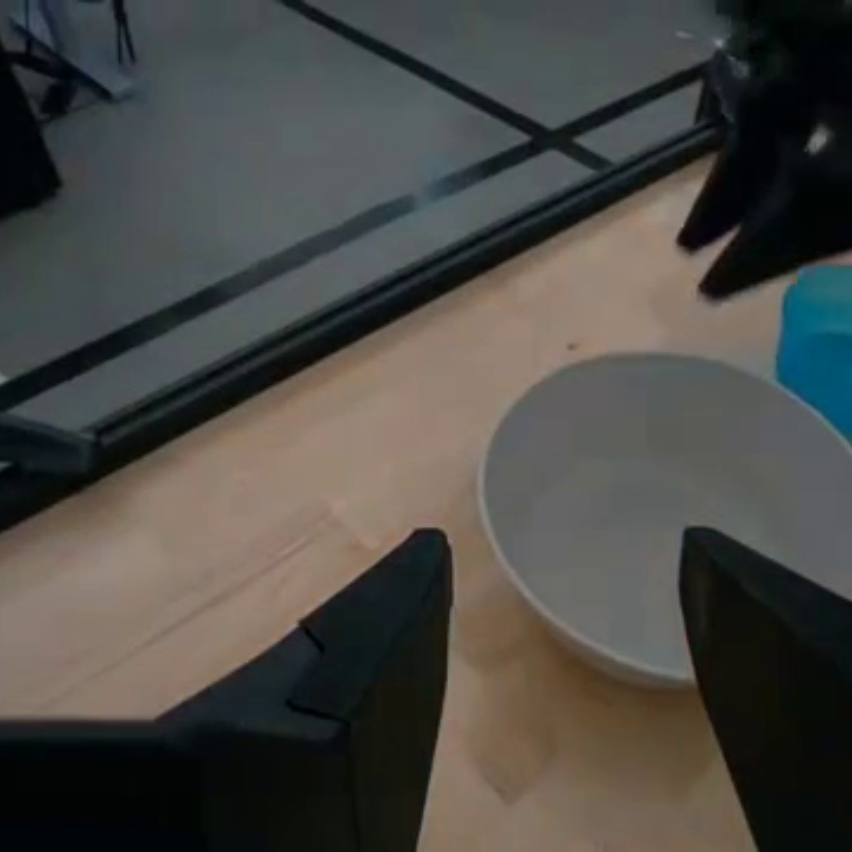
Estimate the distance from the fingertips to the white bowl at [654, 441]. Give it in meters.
About 0.307 m.
